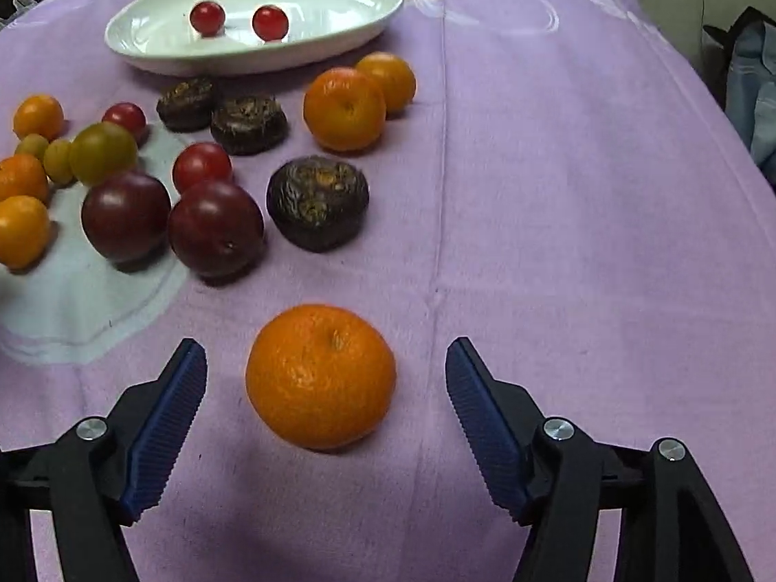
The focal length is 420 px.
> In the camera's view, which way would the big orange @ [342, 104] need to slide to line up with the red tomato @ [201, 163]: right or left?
left
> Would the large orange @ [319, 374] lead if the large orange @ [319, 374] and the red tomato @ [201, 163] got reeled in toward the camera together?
yes
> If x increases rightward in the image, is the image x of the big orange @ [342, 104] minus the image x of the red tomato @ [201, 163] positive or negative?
positive
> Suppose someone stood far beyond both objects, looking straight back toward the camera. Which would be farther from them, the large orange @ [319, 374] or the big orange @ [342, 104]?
the large orange
